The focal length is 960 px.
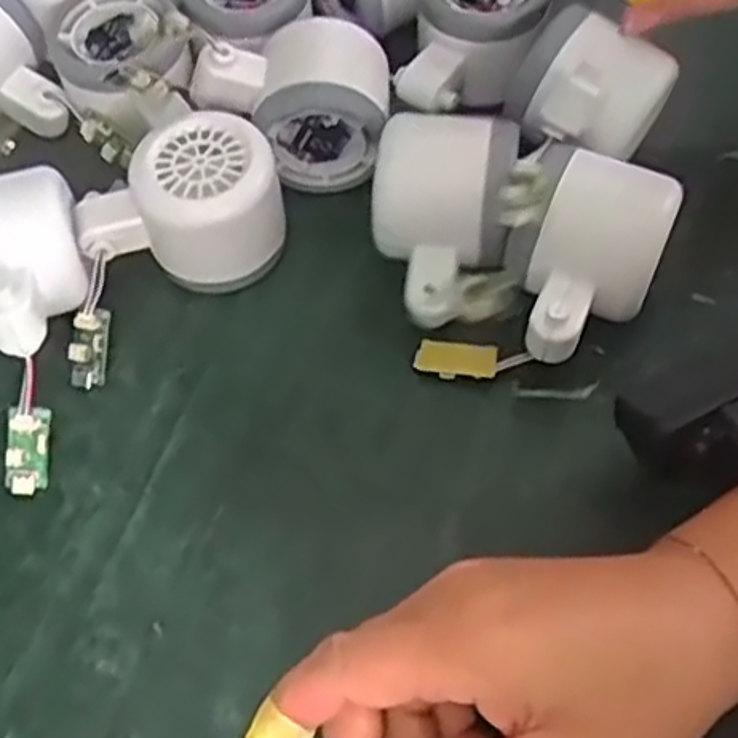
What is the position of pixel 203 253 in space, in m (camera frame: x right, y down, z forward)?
(-0.066, -0.046, 0.381)

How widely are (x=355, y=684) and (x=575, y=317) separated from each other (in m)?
0.15

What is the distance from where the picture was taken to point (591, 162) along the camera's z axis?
1.213 ft

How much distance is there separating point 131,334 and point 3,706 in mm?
148

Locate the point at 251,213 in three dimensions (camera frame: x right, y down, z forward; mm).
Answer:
(-46, -61, 375)

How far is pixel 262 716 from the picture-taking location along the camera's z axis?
279 mm

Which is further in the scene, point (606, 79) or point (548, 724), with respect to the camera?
point (606, 79)

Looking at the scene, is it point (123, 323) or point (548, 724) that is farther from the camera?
point (123, 323)

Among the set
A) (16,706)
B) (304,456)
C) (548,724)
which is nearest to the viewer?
(548,724)

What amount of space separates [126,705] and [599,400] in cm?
20.5

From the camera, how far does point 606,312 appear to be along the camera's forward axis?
374mm

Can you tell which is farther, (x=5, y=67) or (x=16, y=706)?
(x=5, y=67)

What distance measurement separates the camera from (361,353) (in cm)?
38.4

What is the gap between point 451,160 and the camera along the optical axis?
36.4 centimetres

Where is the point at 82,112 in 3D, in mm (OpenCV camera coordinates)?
(-127, -114, 421)

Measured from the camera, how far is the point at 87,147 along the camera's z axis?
16.67 inches

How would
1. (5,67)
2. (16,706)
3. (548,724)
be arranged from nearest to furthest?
(548,724)
(16,706)
(5,67)

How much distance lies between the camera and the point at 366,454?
36.9 centimetres

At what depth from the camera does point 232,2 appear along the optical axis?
420 mm

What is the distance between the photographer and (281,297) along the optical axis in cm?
40.6

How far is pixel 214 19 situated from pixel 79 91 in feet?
0.22

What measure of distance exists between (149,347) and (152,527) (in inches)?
3.08

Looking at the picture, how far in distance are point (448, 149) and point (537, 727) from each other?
8.21 inches
